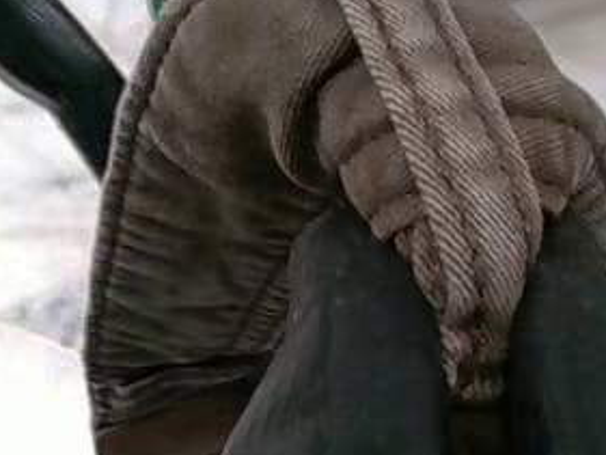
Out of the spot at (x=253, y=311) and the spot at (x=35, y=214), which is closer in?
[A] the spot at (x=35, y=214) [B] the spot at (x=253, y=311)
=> B
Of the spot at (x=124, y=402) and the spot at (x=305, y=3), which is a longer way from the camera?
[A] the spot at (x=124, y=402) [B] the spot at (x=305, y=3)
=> A
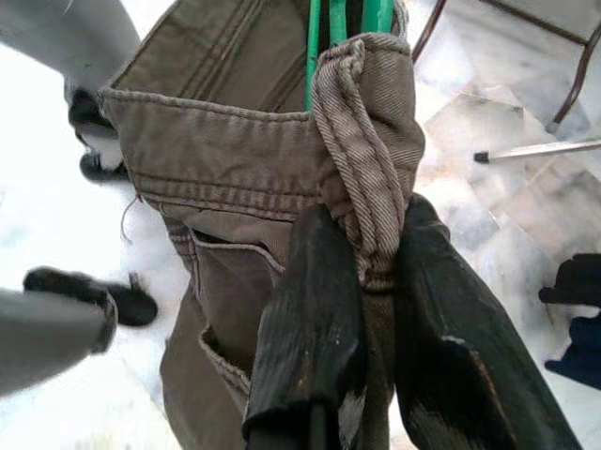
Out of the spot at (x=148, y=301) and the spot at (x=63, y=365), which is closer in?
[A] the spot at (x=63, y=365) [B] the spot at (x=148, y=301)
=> A
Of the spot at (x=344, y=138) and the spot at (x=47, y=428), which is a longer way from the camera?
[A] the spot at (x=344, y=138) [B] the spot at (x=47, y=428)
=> B
